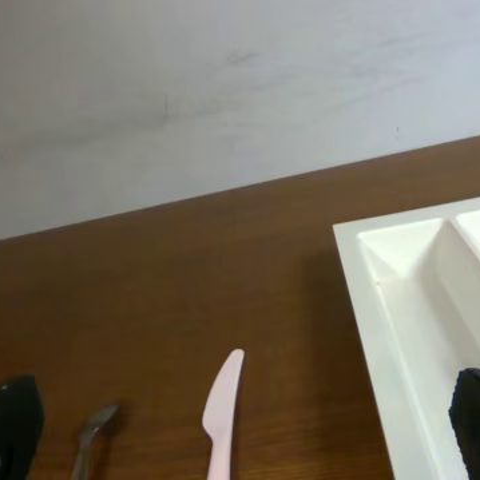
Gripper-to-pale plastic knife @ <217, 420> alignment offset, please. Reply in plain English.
That's 2.2 centimeters to the left and 16.4 centimeters down.
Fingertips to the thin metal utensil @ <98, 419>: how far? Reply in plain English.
The fingertips are 25.8 centimeters from the thin metal utensil @ <98, 419>.
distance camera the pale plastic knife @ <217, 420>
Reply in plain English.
29.0 centimeters.
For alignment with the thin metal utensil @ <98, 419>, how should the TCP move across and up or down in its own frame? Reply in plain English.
To center the thin metal utensil @ <98, 419> on the tool axis, the gripper moves 10.9 centimeters to the left and 17.9 centimeters down.
